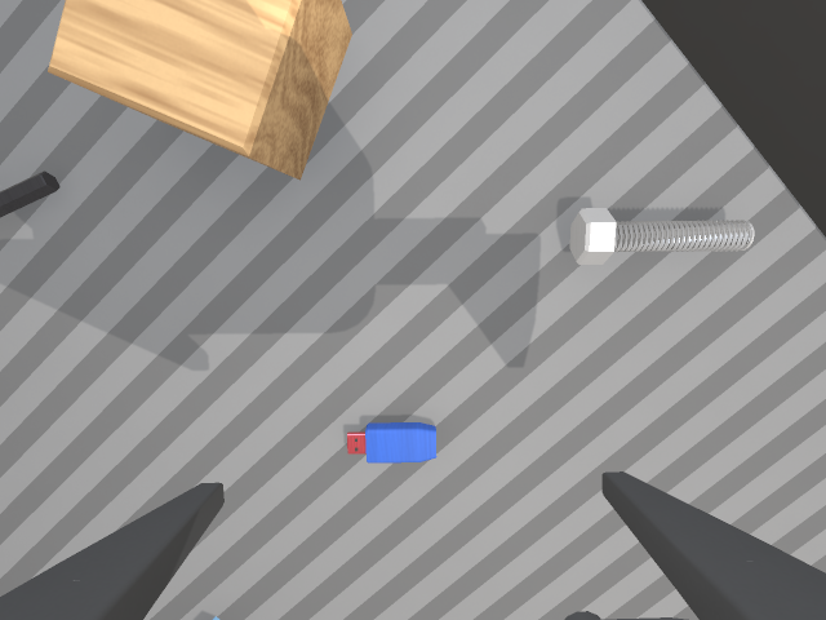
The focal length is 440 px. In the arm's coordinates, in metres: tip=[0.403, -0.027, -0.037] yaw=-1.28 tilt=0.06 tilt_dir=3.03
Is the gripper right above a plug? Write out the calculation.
Plug: at (394, 442)
Where the gripper would land: (414, 414)
Error right in the image ~ -0.007 m
Error up in the image ~ -0.007 m
Image right, in the arm's axes = (cos(yaw), sin(yaw)) = (cos(-1.28), sin(-1.28)) = (0.287, -0.958)
Image up, in the arm's axes = (-sin(yaw), cos(yaw)) = (0.958, 0.287)
Move = error right * image right + error up * image up = -0.007 * (0.287, -0.958) + (-0.007) * (0.958, 0.287) = (-0.009, 0.005) m
New position = tip + move = (0.403, -0.027) + (-0.009, 0.005) = (0.394, -0.022) m
Length of the move = sqrt((-0.009)**2 + 0.005**2) = 0.010 m
Lined up (within 0.02 m)? 0.010 < 0.02, so yes
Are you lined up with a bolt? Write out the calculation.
Bolt: at (609, 235)
Where the gripper would land: (414, 414)
Error right in the image ~ 0.061 m
Error up in the image ~ 0.063 m
Image right, in the arm's axes = (cos(yaw), sin(yaw)) = (cos(-1.28), sin(-1.28)) = (0.287, -0.958)
Image up, in the arm's axes = (-sin(yaw), cos(yaw)) = (0.958, 0.287)
Move = error right * image right + error up * image up = 0.061 * (0.287, -0.958) + 0.063 * (0.958, 0.287) = (0.078, -0.040) m
New position = tip + move = (0.403, -0.027) + (0.078, -0.040) = (0.481, -0.067) m
Length of the move = sqrt(0.078**2 + (-0.040)**2) = 0.088 m
Lined up (within 0.02 m)? 0.088 >= 0.02, so no
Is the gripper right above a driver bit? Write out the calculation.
Driver bit: at (27, 193)
Where the gripper would land: (414, 414)
Error right in the image ~ -0.123 m
Error up in the image ~ 0.080 m
Image right, in the arm's axes = (cos(yaw), sin(yaw)) = (cos(-1.28), sin(-1.28)) = (0.287, -0.958)
Image up, in the arm's axes = (-sin(yaw), cos(yaw)) = (0.958, 0.287)
Move = error right * image right + error up * image up = -0.123 * (0.287, -0.958) + 0.080 * (0.958, 0.287) = (0.041, 0.141) m
New position = tip + move = (0.403, -0.027) + (0.041, 0.141) = (0.444, 0.114) m
Length of the move = sqrt(0.041**2 + 0.141**2) = 0.147 m
Lined up (within 0.02 m)? 0.147 >= 0.02, so no
